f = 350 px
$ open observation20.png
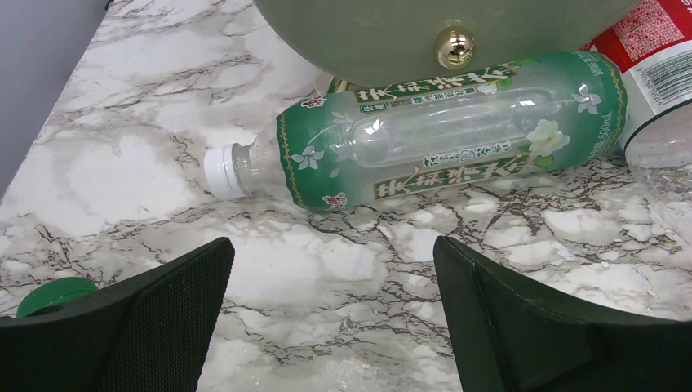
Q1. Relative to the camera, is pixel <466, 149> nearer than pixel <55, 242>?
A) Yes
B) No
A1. A) Yes

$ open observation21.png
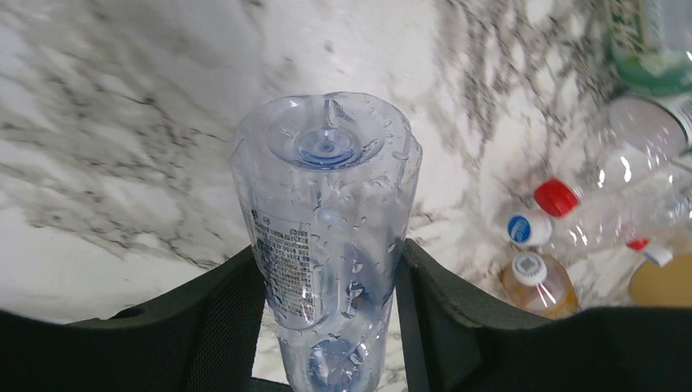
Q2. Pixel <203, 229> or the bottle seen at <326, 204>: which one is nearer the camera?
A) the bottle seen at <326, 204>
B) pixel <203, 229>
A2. A) the bottle seen at <326, 204>

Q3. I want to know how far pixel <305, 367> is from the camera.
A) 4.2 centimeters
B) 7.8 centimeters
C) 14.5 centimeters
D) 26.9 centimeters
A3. C) 14.5 centimeters

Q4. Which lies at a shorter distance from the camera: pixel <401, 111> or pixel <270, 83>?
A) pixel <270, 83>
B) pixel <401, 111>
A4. A) pixel <270, 83>

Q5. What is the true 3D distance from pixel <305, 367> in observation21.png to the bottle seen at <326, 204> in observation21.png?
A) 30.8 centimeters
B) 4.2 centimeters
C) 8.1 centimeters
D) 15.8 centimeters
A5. C) 8.1 centimeters

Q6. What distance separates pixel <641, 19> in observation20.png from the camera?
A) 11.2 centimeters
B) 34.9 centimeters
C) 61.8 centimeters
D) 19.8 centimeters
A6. D) 19.8 centimeters

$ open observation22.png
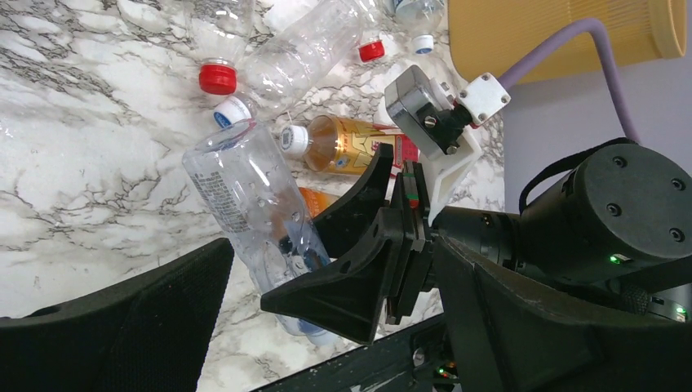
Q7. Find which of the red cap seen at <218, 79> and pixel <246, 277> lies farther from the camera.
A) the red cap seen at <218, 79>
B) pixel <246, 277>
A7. B) pixel <246, 277>

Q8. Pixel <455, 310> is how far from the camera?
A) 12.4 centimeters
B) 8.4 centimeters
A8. A) 12.4 centimeters

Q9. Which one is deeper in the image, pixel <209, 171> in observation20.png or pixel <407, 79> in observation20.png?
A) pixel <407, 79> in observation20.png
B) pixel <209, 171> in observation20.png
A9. A) pixel <407, 79> in observation20.png

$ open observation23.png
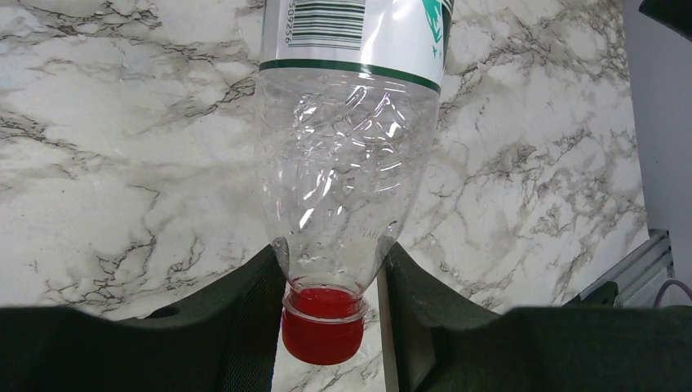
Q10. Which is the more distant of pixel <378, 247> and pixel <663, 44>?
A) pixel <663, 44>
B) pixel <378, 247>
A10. A) pixel <663, 44>

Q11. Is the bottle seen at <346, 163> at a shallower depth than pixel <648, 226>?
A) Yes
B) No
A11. A) Yes

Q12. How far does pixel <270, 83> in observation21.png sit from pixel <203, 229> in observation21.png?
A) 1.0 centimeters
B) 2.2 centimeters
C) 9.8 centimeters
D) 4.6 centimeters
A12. C) 9.8 centimeters

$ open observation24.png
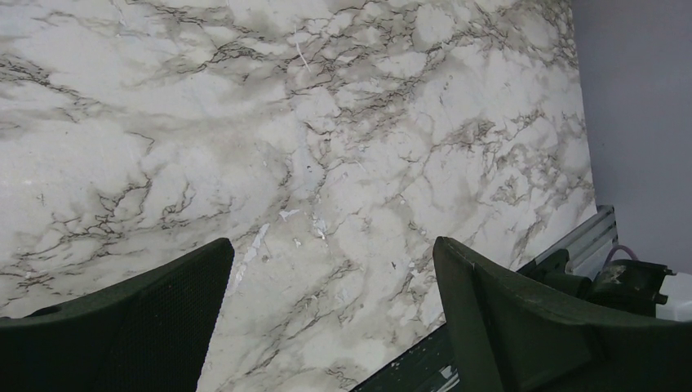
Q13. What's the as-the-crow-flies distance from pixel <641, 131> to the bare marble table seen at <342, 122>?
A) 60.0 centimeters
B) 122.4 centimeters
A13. A) 60.0 centimeters

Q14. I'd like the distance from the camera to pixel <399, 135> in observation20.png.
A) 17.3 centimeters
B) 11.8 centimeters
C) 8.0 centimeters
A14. A) 17.3 centimeters

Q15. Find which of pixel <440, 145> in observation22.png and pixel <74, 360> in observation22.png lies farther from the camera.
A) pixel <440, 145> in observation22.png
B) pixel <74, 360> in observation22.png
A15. A) pixel <440, 145> in observation22.png

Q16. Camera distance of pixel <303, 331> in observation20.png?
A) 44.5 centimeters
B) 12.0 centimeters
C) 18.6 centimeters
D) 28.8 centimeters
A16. C) 18.6 centimeters

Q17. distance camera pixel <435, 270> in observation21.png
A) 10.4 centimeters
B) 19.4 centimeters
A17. A) 10.4 centimeters

